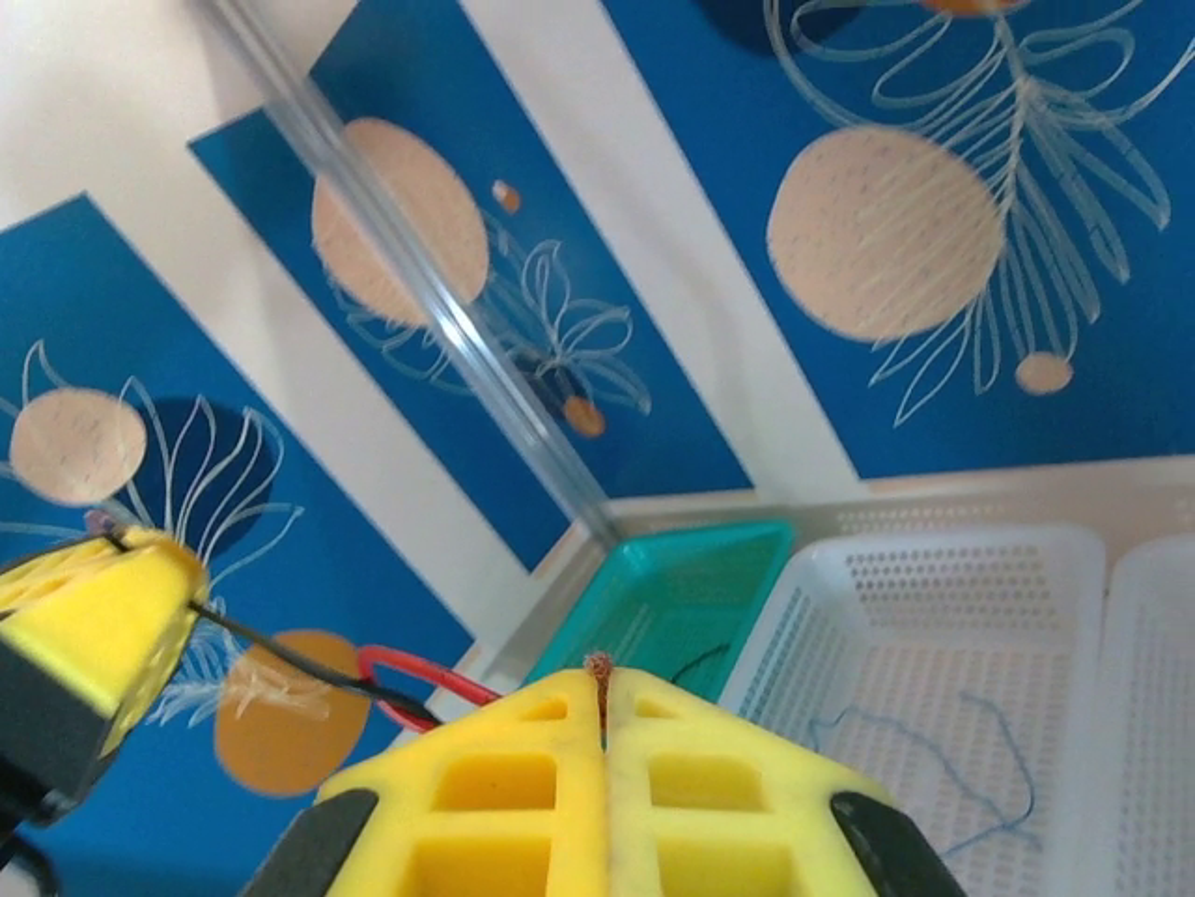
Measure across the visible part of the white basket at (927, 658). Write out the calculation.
Real size: about 26.4 cm
Edge pixels: (725, 690), (1090, 716)
Size in pixels = sqrt((1090 - 725)^2 + (716 - 690)^2) = 366 px
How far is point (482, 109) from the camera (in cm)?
68.0
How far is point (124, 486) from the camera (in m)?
0.673
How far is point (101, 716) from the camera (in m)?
0.184
